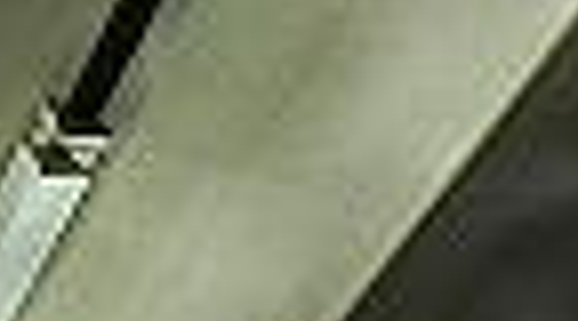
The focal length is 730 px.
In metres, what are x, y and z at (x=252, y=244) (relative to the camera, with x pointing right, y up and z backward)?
(-0.040, -0.093, -0.791)

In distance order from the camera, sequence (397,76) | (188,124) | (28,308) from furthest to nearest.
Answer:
(28,308), (188,124), (397,76)

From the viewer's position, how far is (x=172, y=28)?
75.6 centimetres

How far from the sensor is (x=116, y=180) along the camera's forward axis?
2.729 feet

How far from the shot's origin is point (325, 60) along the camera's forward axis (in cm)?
72.3

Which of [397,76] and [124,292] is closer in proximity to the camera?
[397,76]

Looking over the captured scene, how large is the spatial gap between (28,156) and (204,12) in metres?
0.235

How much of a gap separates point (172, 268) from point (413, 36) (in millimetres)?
378

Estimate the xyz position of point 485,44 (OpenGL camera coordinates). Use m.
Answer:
(0.171, 0.102, -0.649)

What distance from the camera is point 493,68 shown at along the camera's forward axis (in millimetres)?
647

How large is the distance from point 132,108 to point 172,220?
0.135 m

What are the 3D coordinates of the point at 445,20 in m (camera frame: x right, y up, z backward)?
(0.140, 0.127, -0.666)

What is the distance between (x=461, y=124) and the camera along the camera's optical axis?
666 mm

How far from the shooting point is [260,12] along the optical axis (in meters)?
0.732

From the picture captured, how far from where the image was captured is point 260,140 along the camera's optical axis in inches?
30.20

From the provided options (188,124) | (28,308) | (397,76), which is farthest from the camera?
(28,308)

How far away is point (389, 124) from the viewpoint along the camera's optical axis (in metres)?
0.703

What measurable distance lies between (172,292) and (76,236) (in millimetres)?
142

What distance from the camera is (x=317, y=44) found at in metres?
0.724

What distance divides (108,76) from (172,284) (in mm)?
257

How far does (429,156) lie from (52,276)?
511 millimetres

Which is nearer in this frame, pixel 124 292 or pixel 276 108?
pixel 276 108
